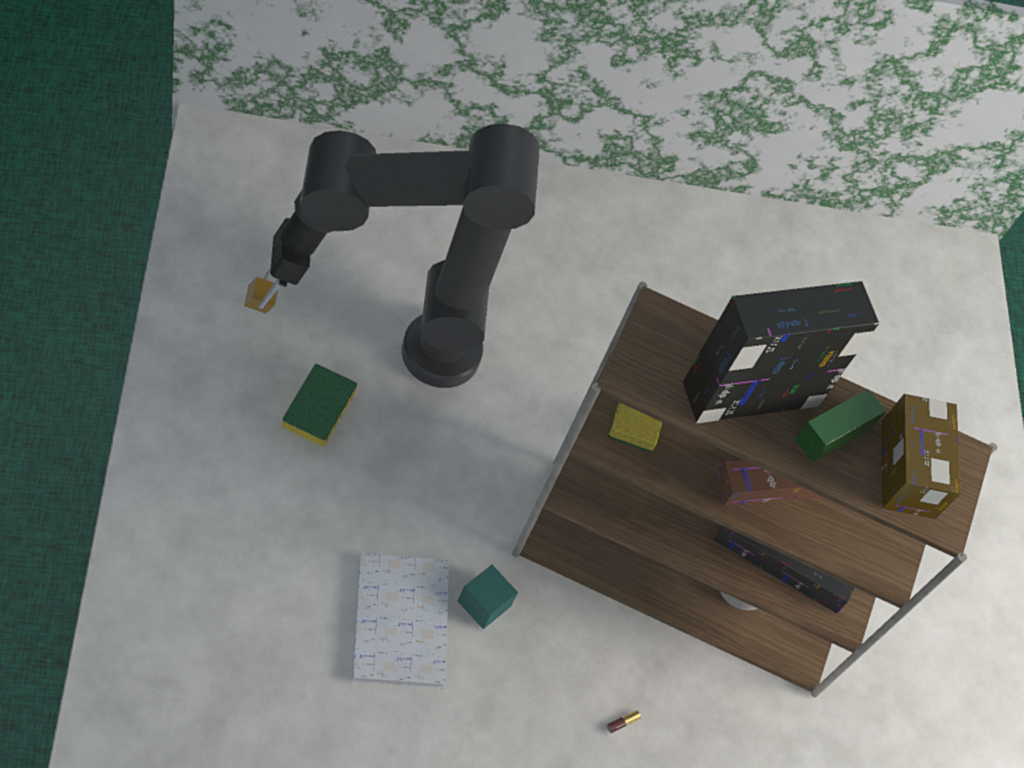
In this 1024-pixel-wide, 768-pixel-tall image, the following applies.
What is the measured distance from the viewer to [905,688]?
2411 millimetres

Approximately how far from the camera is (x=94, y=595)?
7.339ft

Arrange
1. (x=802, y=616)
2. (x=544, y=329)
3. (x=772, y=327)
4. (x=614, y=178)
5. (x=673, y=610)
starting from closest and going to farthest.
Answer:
(x=772, y=327) → (x=802, y=616) → (x=673, y=610) → (x=544, y=329) → (x=614, y=178)

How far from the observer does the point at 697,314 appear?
2.048 meters

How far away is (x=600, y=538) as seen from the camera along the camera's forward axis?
2.425 metres

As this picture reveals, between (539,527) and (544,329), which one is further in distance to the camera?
(544,329)

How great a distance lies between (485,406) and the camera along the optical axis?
2.511 meters

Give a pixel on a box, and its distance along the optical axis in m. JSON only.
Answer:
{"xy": [779, 350], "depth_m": 1.841}

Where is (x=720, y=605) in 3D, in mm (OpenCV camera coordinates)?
(314, 333, 2408)

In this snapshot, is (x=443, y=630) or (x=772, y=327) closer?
(x=772, y=327)

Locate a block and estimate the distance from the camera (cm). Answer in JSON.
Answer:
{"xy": [259, 294], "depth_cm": 241.0}

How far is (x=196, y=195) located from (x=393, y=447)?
54.6 cm

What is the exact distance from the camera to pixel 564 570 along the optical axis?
7.829 feet

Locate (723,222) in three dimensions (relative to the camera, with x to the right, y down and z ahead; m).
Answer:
(0.368, -0.281, 2.788)

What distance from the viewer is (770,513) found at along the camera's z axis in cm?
211.7

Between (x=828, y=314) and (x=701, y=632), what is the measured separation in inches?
27.99

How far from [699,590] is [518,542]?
0.953 feet

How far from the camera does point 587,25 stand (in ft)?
8.148

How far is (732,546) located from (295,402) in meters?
0.688
